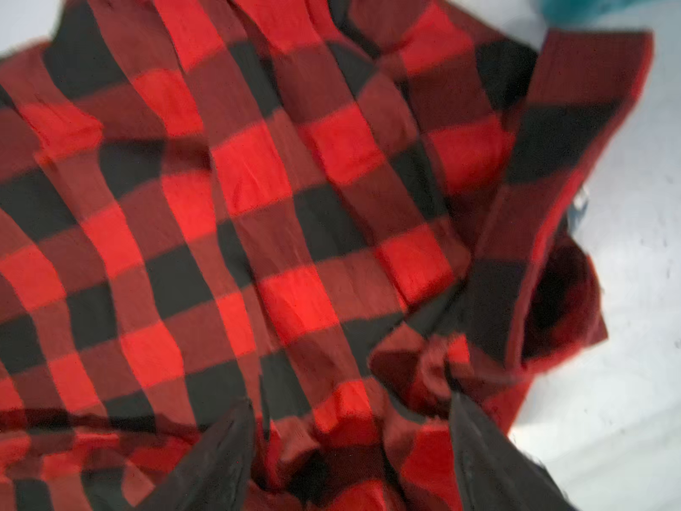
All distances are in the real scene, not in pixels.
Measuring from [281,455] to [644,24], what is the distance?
31.1 cm

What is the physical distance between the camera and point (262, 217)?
168mm

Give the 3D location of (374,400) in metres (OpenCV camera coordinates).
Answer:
(0.022, 0.085, 0.181)

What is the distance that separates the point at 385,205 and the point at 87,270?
213mm

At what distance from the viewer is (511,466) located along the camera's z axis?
0.064 m

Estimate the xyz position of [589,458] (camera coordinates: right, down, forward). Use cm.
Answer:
(14.4, 11.0, 16.4)

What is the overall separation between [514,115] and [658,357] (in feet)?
0.488

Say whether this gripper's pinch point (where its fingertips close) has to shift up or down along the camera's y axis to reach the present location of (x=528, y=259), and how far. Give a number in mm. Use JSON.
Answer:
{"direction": "up", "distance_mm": 47}

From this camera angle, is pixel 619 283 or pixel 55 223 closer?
pixel 619 283

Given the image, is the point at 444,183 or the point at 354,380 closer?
the point at 444,183

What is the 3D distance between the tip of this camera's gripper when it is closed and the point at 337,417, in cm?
10.0

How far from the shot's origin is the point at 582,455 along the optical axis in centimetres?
16.4

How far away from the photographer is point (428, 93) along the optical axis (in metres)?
0.158

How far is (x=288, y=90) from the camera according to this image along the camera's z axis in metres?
0.160

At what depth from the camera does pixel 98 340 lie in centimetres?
21.5

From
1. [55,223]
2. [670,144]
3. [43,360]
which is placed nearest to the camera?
[670,144]

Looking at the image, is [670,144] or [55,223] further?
[55,223]

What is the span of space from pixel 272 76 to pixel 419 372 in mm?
177

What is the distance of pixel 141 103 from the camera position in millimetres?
188

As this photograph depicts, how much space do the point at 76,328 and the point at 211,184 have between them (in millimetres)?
153

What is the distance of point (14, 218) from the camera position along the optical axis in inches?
8.26

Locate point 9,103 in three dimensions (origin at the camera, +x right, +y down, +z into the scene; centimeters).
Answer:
(-22.3, -9.6, 19.7)

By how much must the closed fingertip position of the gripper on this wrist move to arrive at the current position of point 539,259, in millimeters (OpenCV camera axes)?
(73, -47, 9)

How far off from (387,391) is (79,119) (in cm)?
25.6

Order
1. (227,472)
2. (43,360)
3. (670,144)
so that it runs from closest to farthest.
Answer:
1. (227,472)
2. (670,144)
3. (43,360)

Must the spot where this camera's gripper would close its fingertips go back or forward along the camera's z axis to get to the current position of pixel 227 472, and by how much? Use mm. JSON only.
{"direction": "back", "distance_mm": 17}

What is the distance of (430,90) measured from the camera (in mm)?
158
